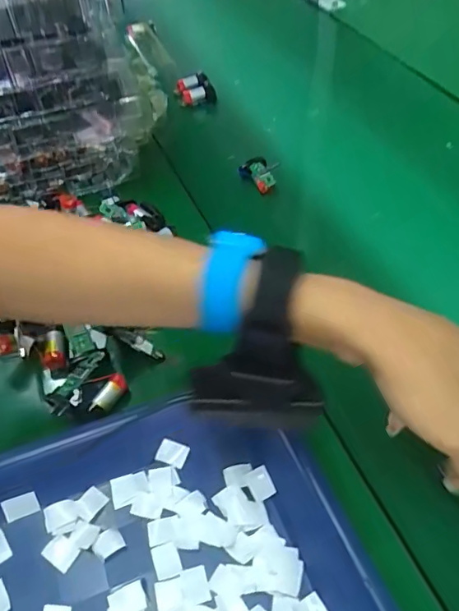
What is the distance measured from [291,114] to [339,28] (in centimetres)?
17.9

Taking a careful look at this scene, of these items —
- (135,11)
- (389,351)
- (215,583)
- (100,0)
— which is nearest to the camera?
(389,351)

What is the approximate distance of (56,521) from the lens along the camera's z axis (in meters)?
0.308

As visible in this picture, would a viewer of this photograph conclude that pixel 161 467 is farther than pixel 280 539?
Yes

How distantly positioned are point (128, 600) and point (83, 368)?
6.17 inches

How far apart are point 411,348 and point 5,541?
0.268m

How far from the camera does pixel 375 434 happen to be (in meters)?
0.304

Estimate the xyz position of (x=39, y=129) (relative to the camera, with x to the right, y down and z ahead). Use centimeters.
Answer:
(-17.6, -16.3, 44.8)

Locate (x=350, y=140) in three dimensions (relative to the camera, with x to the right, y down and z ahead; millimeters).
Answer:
(249, -340, 1001)

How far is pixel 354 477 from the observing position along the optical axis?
0.303 m

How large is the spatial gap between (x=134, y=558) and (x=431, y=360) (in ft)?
0.689

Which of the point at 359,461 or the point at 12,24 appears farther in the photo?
the point at 12,24

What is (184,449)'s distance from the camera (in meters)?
0.337

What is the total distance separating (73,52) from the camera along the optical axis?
1.402 ft

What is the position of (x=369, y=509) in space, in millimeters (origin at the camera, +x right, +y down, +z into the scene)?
(87, 127, 301)

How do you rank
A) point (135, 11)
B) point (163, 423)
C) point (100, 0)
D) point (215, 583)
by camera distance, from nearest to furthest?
point (215, 583) < point (163, 423) < point (100, 0) < point (135, 11)

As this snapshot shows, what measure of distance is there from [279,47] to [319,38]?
86 millimetres

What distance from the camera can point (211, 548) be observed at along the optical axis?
297 mm

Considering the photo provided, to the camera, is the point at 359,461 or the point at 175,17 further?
the point at 175,17

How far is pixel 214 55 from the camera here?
3.128 feet

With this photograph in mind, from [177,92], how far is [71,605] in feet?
2.069

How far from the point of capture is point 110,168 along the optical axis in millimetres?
519

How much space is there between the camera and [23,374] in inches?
15.54
